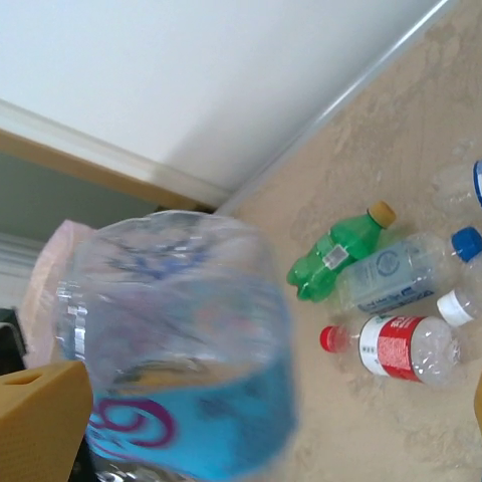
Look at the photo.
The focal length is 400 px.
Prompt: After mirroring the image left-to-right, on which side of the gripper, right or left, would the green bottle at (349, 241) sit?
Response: left

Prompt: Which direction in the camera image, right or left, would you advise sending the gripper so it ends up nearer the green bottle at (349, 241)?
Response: right

